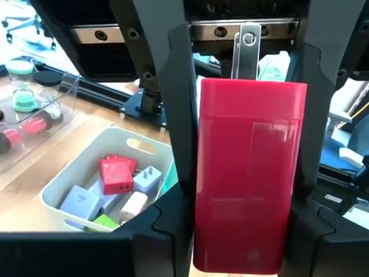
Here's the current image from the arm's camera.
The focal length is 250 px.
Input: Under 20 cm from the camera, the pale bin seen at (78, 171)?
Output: No
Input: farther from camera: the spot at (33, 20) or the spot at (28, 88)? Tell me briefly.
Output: The spot at (33, 20) is more distant.
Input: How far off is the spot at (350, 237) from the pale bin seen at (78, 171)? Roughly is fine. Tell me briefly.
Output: Around 41 cm, point to point.
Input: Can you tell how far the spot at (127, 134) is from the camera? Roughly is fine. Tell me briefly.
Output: About 48 cm from the camera.
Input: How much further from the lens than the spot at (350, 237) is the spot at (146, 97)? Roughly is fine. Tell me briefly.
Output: It's 57 cm farther away.
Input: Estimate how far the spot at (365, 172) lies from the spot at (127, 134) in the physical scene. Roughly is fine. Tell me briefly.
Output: They're about 60 cm apart.
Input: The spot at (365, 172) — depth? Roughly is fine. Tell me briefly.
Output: That's 61 cm.
